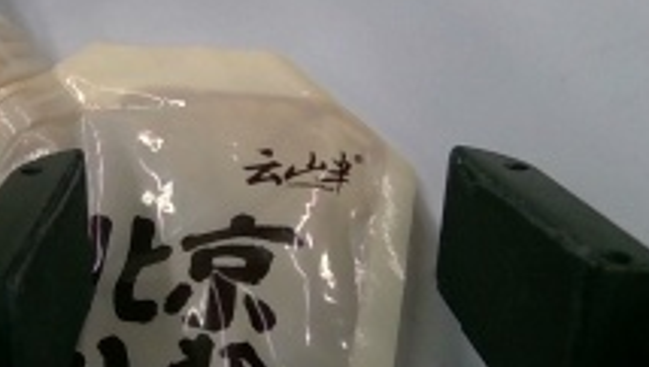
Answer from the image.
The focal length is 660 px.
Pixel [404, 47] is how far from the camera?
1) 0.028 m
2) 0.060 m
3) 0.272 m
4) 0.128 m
4
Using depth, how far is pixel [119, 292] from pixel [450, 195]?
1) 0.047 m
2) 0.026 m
1
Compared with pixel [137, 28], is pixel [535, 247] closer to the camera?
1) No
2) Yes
2
